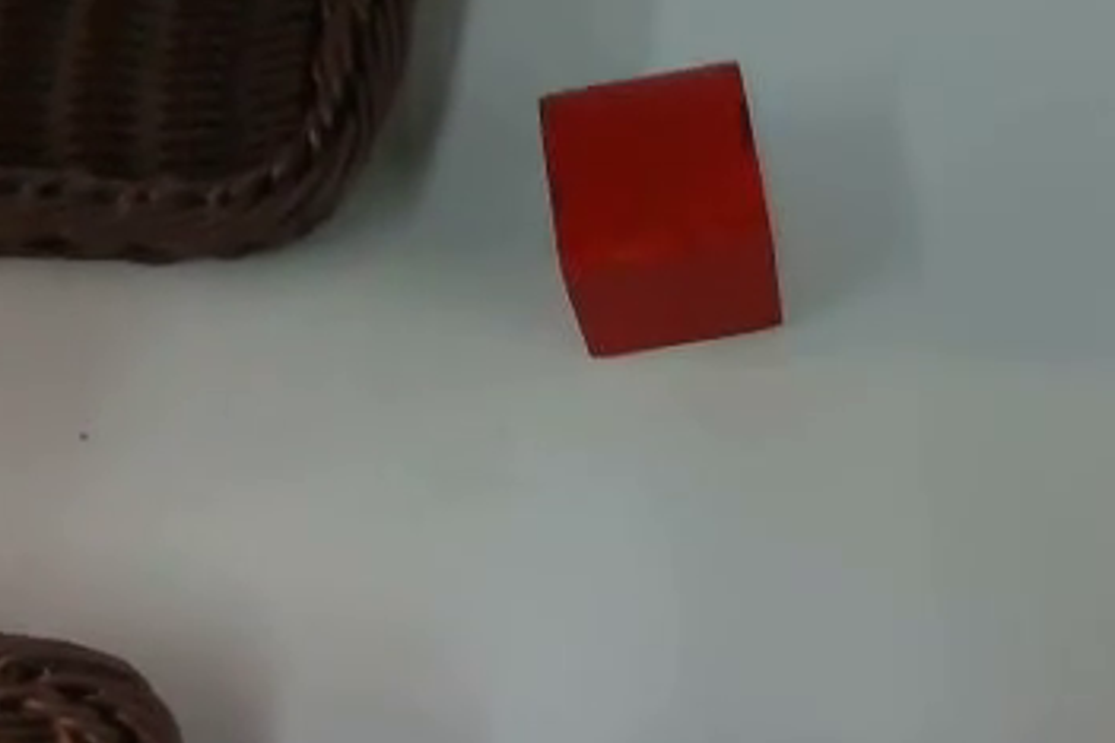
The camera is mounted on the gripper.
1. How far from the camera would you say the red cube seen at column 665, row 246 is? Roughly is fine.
Around 17 inches.
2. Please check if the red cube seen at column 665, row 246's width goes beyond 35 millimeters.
Yes.
